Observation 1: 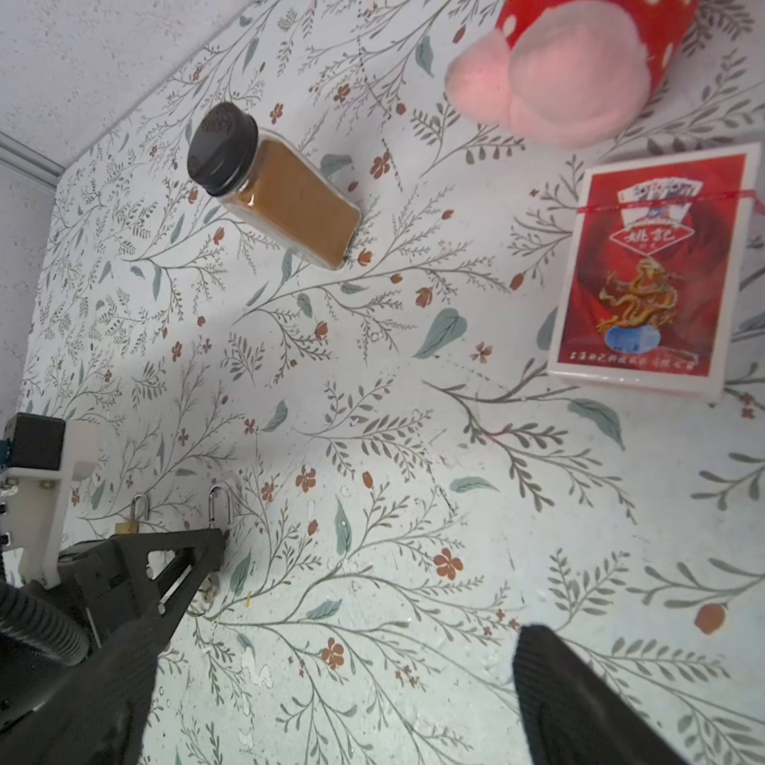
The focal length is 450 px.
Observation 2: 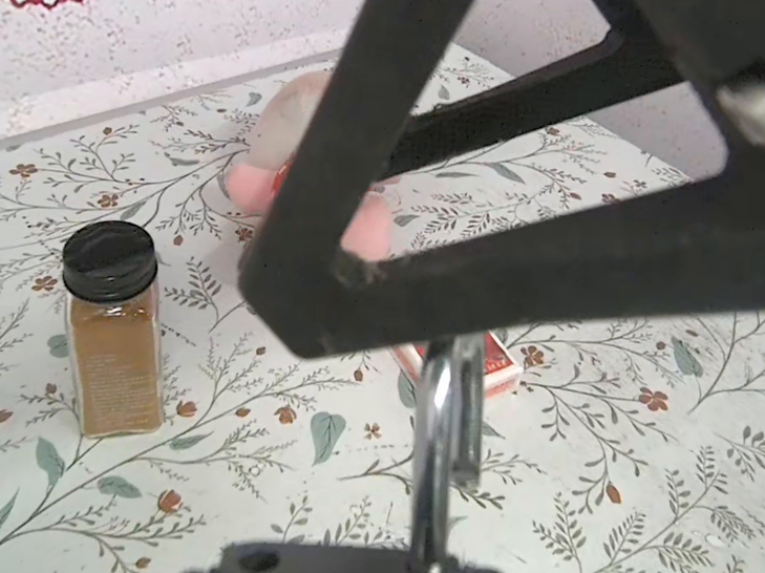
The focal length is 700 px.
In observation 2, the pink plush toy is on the left.
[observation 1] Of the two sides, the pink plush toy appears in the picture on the right.
